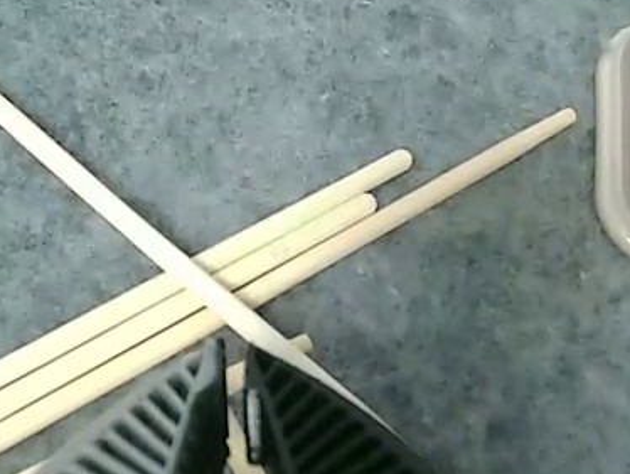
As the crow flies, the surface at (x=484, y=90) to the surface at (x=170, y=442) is 137 mm.
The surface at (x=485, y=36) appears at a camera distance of 212 mm.
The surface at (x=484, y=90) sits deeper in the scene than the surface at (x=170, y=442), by 99 mm.
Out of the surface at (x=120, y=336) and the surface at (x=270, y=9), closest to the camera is the surface at (x=120, y=336).
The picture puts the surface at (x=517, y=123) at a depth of 203 mm.
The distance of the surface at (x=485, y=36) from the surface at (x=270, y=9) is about 59 mm.
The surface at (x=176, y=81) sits 194 mm from the camera.
